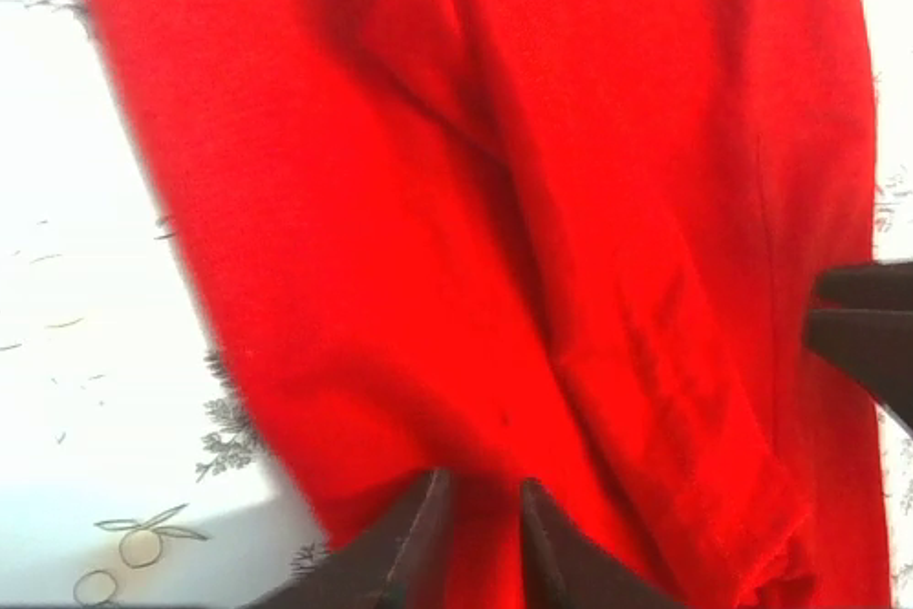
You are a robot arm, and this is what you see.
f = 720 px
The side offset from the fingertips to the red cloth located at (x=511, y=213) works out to 7 mm right.
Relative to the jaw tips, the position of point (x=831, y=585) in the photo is lower.
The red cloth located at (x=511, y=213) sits 152 mm from the camera.
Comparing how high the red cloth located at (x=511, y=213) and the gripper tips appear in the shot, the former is higher.
